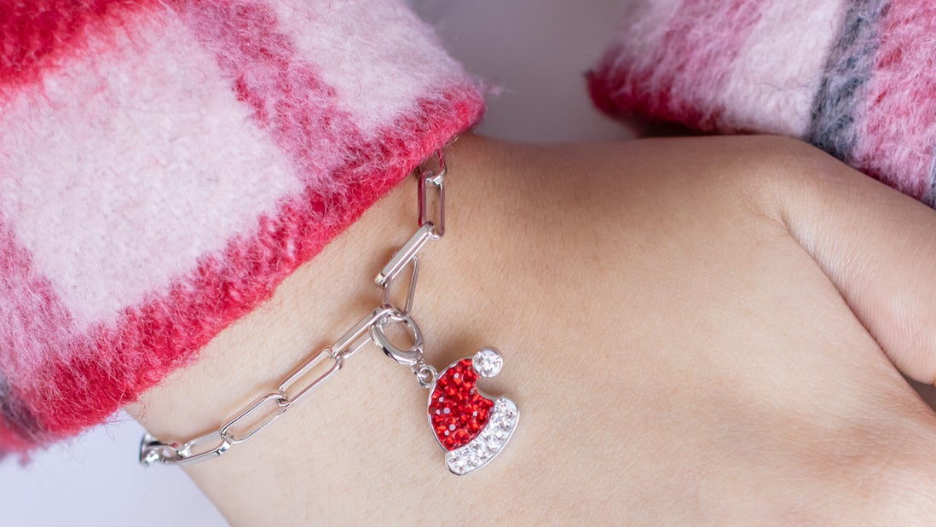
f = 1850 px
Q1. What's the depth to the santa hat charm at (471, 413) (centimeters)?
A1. I'd estimate 23.0 cm.

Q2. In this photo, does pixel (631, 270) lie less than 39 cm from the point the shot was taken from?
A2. yep

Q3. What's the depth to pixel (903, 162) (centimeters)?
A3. 23.7 cm or so.

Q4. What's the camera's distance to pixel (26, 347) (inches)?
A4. The depth is 8.9 in.

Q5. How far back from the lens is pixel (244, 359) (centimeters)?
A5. I'd say 23.8 cm.

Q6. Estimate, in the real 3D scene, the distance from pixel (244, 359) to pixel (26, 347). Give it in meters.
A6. 0.027 m or so.

